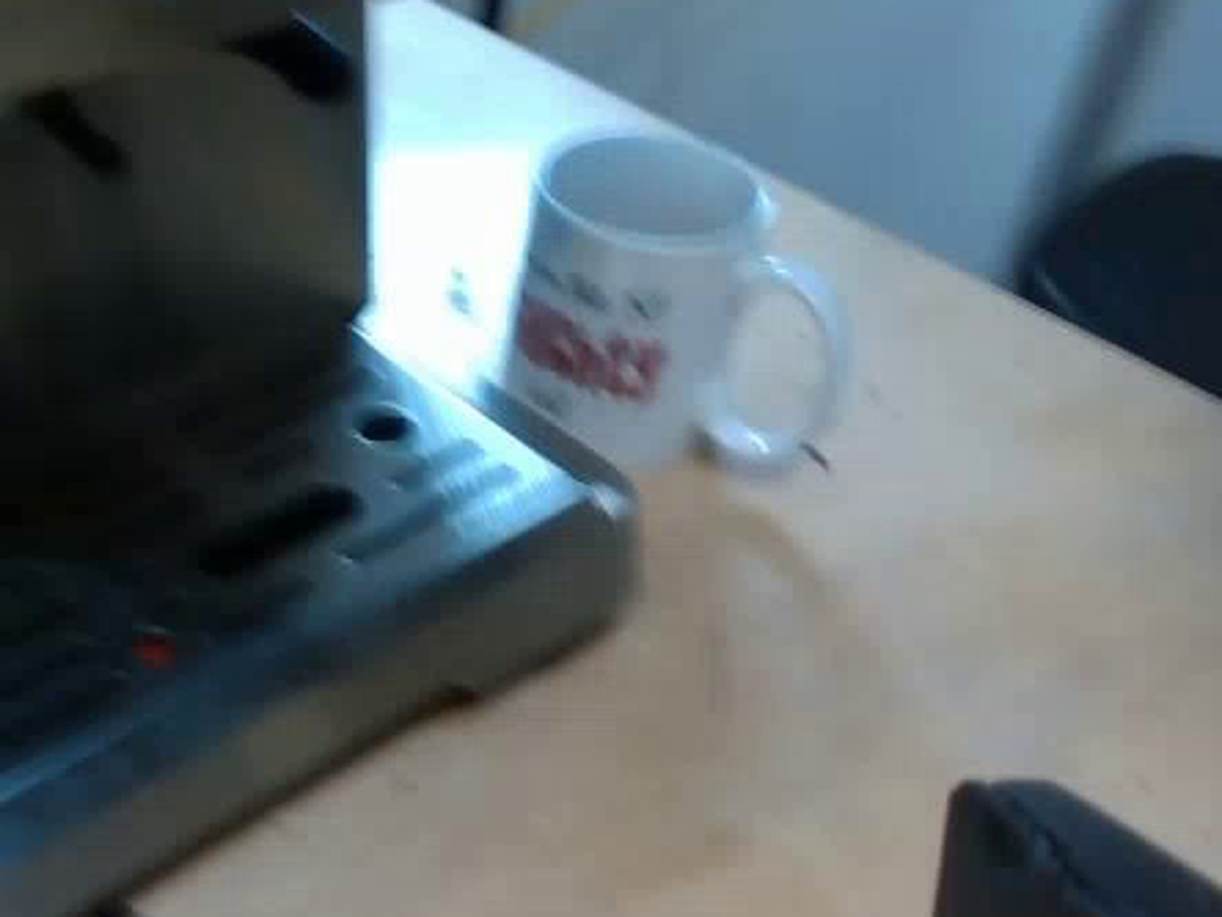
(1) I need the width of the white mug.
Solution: 11 cm.
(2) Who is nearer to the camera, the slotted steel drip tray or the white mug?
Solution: The slotted steel drip tray.
